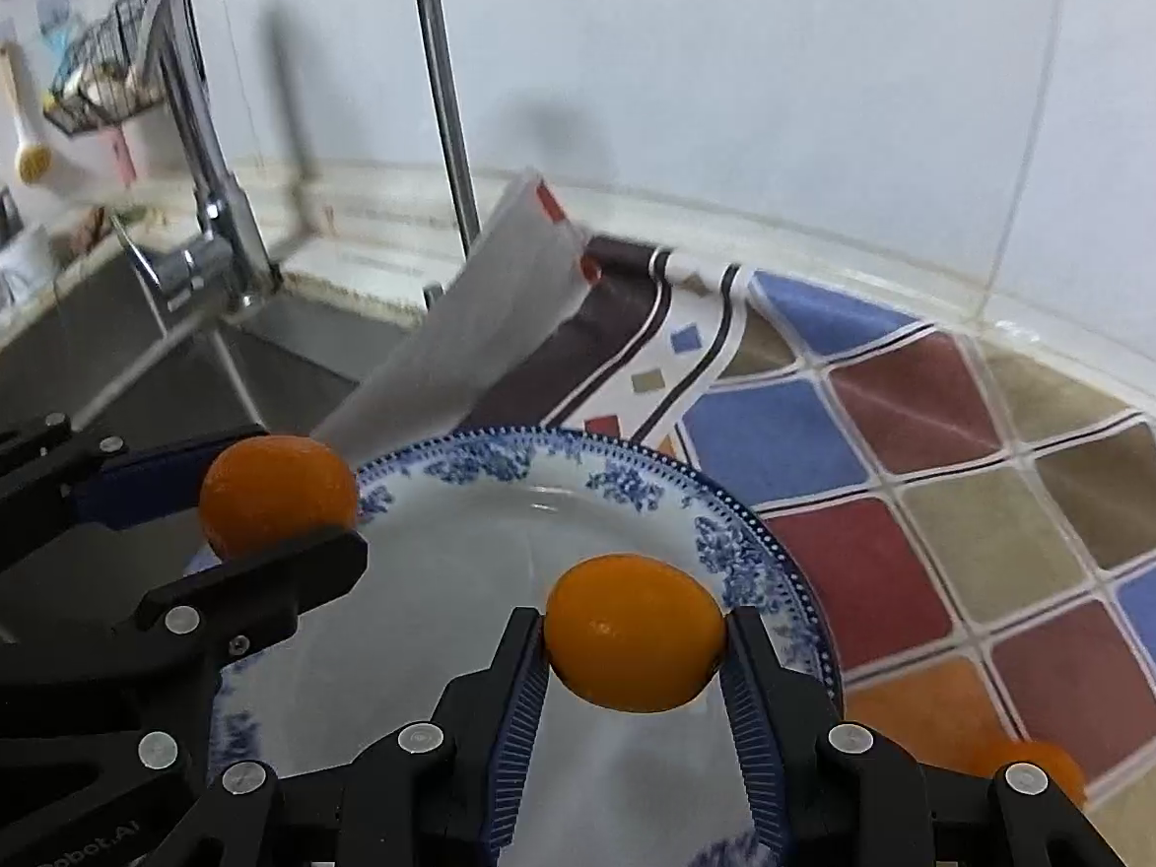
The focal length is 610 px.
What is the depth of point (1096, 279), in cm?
20.6
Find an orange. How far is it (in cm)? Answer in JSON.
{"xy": [633, 633], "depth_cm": 11.0}
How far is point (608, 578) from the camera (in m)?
0.117
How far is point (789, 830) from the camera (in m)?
0.066
